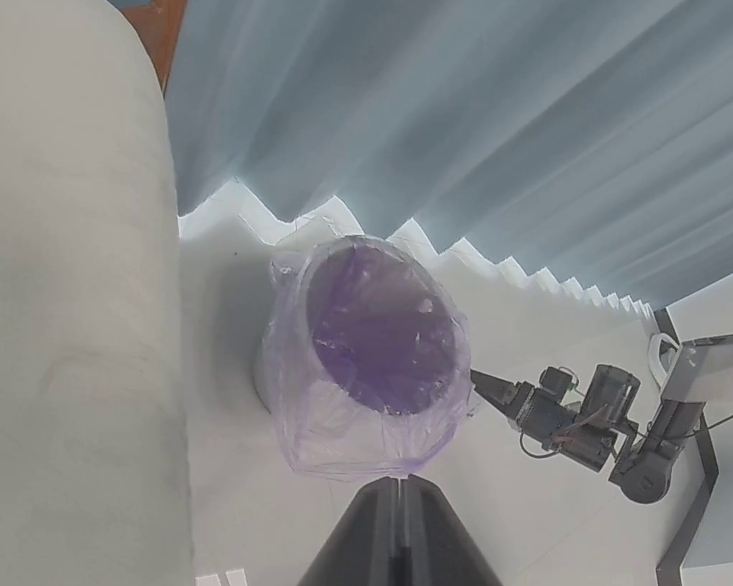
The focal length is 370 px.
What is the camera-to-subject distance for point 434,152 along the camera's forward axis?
60.6cm

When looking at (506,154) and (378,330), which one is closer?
(378,330)

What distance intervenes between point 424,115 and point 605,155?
41.7 cm

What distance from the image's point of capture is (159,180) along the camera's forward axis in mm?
134

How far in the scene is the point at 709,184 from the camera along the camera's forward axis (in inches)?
29.65

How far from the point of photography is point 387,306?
51.8cm

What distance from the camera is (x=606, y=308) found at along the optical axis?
1.443 meters

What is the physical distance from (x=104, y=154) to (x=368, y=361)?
0.465 metres

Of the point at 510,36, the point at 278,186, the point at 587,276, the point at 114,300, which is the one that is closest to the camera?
the point at 114,300

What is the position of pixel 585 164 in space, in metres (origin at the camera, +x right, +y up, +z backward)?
(0.460, 0.274, -0.687)

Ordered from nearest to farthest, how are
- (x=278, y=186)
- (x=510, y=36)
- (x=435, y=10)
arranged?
(x=435, y=10), (x=510, y=36), (x=278, y=186)

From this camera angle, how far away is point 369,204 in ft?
2.426

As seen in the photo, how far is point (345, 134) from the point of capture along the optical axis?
496mm

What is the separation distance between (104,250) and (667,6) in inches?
26.35

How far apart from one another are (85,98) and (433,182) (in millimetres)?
584

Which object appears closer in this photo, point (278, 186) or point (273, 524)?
point (273, 524)

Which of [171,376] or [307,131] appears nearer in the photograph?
[171,376]

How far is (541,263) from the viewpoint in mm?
1079

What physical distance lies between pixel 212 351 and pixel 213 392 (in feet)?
0.204

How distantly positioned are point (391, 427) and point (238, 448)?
263 millimetres

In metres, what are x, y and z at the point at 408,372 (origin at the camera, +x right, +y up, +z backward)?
(0.056, -0.107, -0.491)

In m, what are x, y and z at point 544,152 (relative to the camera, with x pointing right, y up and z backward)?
(0.342, 0.273, -0.647)

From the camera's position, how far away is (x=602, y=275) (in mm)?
1232
